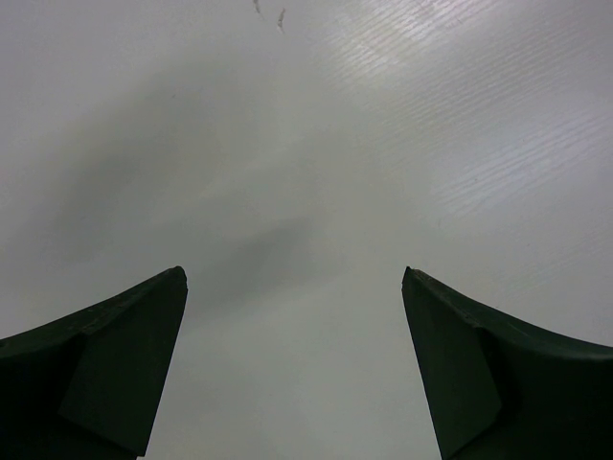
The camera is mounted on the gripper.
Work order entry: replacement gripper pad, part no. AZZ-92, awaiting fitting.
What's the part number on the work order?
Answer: The part number is AZZ-92.
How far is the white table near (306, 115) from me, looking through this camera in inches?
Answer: 9.1 inches
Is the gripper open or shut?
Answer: The gripper is open, with a wide gap between its fingers.
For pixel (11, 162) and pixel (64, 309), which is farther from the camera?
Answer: pixel (64, 309)
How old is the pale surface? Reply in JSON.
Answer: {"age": null, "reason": "can't tell from the photo"}
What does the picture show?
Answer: A close view of a mostly bare, pale grey surface with soft shadows, two small dark marks near the top edge, and a dark gripper finger in each bottom corner.
